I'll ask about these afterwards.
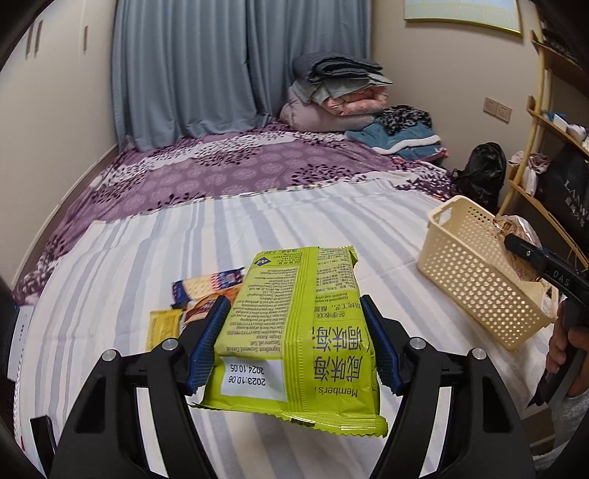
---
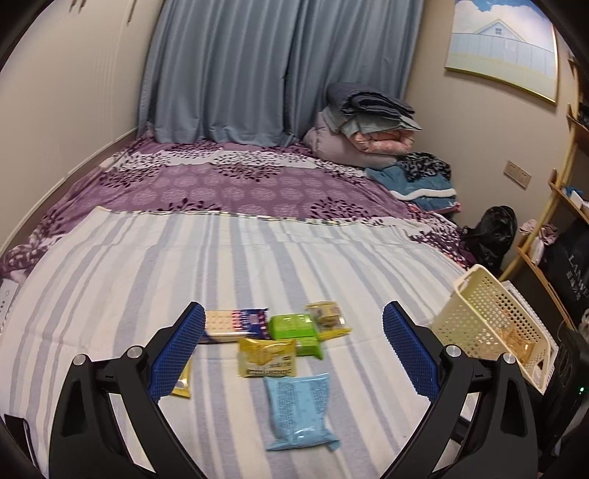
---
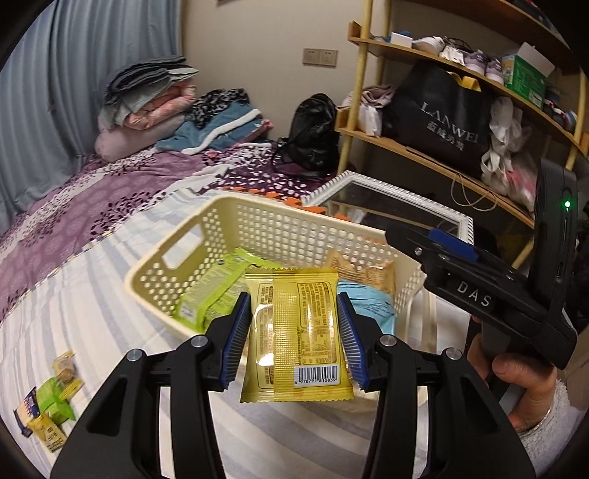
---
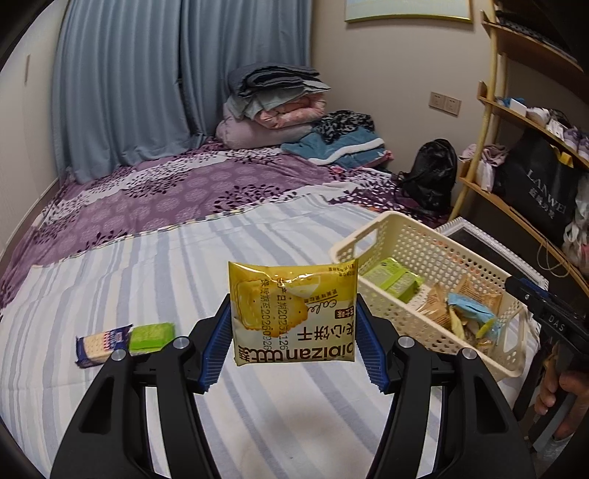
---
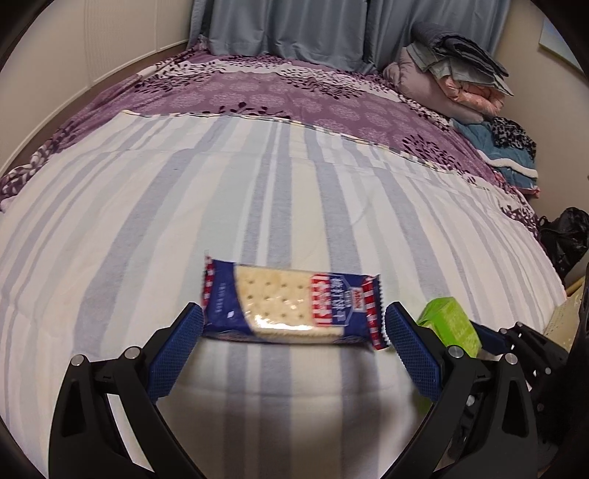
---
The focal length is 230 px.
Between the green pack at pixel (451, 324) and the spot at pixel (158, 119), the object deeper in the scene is the spot at pixel (158, 119).
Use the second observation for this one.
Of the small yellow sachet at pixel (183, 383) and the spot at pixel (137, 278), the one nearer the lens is the small yellow sachet at pixel (183, 383).
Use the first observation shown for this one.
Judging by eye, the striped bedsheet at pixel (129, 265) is 0.382 m from the camera.
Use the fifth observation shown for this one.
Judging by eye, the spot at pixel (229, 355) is 0.120 m from the camera.
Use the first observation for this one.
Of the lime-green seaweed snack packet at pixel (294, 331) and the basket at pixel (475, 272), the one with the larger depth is the basket.
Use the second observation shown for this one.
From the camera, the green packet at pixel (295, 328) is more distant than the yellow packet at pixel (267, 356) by 0.048 m.
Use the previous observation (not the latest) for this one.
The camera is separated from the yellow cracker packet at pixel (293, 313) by 0.095 m.
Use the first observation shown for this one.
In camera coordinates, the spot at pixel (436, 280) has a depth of 0.325 m.
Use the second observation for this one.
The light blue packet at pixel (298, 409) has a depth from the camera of 0.198 m.
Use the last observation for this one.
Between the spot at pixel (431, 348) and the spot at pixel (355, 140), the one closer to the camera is the spot at pixel (431, 348).
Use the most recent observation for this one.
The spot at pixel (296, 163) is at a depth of 0.279 m.
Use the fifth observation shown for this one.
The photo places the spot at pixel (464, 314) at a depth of 0.134 m.
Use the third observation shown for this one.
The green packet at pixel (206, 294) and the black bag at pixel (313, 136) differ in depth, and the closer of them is the green packet.
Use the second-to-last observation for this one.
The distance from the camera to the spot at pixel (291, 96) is 1.109 m.
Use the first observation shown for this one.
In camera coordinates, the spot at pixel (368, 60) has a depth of 1.036 m.
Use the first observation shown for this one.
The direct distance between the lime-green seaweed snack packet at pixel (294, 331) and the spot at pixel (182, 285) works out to 0.287 m.
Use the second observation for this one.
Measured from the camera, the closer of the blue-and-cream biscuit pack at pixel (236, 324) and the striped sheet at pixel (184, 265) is the blue-and-cream biscuit pack.
